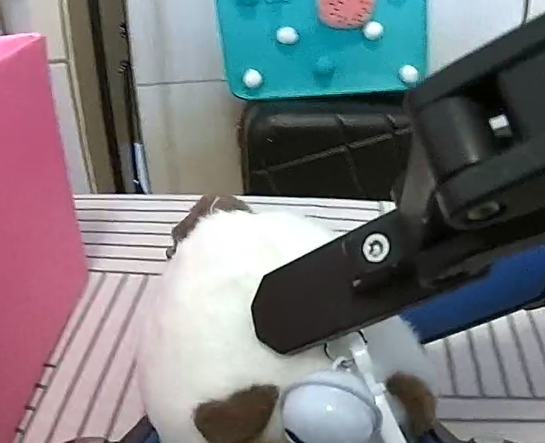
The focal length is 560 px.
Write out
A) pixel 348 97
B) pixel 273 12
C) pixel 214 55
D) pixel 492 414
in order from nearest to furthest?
1. pixel 492 414
2. pixel 273 12
3. pixel 348 97
4. pixel 214 55

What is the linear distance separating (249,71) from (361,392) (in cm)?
69.6

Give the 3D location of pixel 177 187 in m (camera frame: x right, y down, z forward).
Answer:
(-0.179, -0.065, 1.047)

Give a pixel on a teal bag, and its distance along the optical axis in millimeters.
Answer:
[323,24], 718 millimeters

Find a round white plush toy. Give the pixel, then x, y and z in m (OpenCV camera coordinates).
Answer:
[250, 347], at (-0.005, 0.027, 0.117)

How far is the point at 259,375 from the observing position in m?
0.115

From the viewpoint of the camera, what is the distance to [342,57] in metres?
0.746

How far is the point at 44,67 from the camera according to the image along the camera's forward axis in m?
0.185

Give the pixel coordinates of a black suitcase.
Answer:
(319, 152)

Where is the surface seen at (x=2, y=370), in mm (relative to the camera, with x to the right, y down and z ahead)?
(-88, 46, 161)

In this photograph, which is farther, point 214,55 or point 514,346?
point 214,55

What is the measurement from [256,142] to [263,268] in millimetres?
644

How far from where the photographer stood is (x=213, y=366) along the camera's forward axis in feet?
0.386

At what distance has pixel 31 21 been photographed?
98.2cm

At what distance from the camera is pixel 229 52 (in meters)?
0.742

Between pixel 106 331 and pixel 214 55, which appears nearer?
pixel 106 331

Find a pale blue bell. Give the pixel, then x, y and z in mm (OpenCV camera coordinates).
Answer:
(325, 414), at (10, 37, 104)

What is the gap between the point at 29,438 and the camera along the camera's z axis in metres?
0.162

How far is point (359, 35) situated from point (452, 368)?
622 millimetres

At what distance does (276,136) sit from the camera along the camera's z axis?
2.479 ft

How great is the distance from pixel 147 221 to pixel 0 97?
0.409ft
